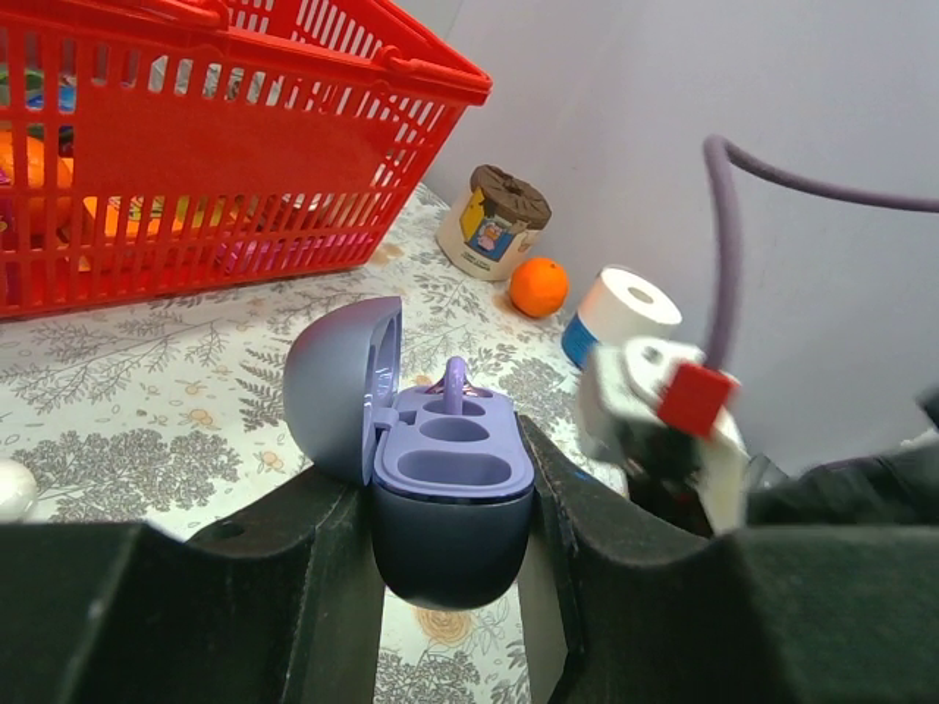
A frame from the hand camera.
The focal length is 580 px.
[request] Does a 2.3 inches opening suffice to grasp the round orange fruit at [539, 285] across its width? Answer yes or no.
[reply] No
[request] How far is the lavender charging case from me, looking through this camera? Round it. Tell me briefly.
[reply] Depth: 4 inches.
